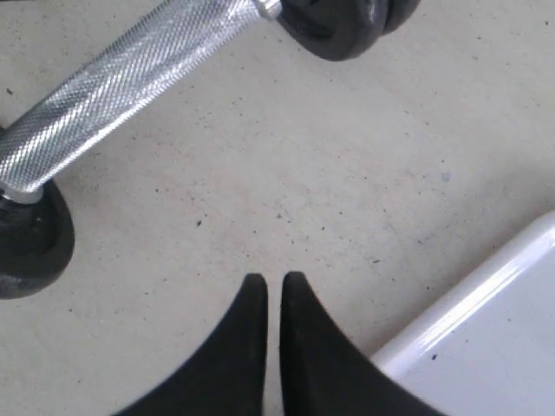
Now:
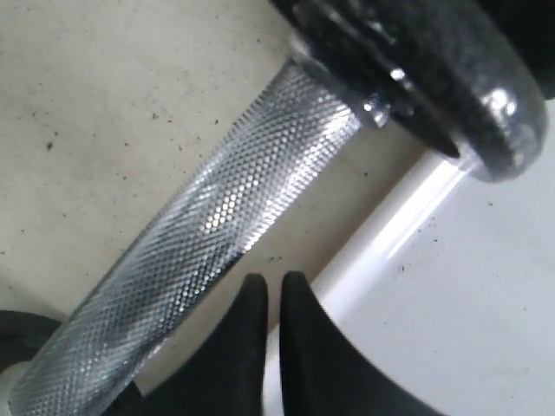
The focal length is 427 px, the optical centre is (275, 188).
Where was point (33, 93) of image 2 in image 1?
[196, 184]
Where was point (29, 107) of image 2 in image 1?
[192, 193]
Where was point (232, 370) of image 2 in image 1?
on the gripper
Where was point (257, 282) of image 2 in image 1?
on the gripper
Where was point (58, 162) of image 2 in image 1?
[204, 236]
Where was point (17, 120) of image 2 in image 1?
[181, 201]
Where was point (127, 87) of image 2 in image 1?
[265, 192]
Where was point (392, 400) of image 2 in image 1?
on the gripper
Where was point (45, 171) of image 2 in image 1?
[193, 240]
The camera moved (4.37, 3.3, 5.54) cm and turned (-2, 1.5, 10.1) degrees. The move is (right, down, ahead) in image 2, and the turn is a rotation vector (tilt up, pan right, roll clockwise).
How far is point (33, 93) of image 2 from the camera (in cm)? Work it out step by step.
Match in image 1: (196, 184)
Lens distortion: small
Corrected for the turn = (196, 184) rotated by (2, -1.5, -10.1) degrees = (184, 184)
Shift in x = 184 − 33 = 151 px
Pixels from centre = 184 − 275 = -91 px
Depth = (focal length × move right − pixels from centre × move ahead) ÷ shift = (427 × 4.37 − (-91) × 5.54) ÷ 151 = (1865.99 − (-504.14)) ÷ 151 = 2370.13 ÷ 151 = 15.7 cm
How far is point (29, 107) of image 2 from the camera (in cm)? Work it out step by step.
Match in image 1: (192, 193)
Lens distortion: small
Corrected for the turn = (192, 193) rotated by (2, -1.5, -10.1) degrees = (181, 194)
Shift in x = 181 − 29 = 152 px
Pixels from centre = 181 − 275 = -94 px
Depth = (focal length × move right − pixels from centre × move ahead) ÷ shift = (427 × 4.37 − (-94) × 5.54) ÷ 152 = (1865.99 − (-520.76)) ÷ 152 = 2386.75 ÷ 152 = 15.7 cm
